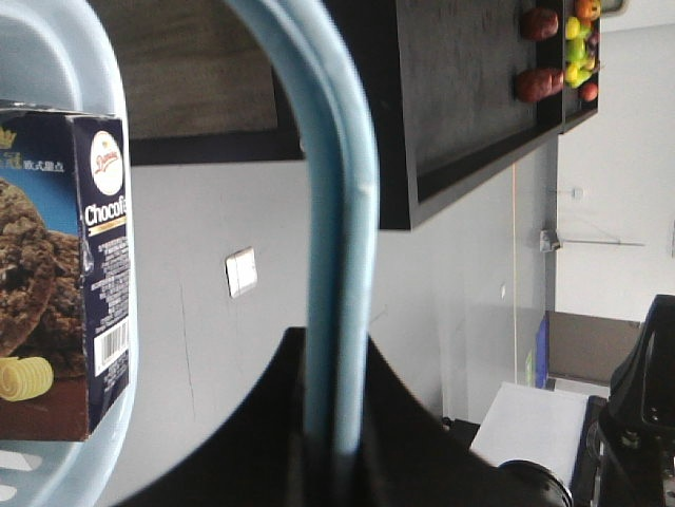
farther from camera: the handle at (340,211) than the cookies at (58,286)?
no
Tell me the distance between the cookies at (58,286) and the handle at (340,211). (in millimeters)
151
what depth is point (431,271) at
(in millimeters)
2735
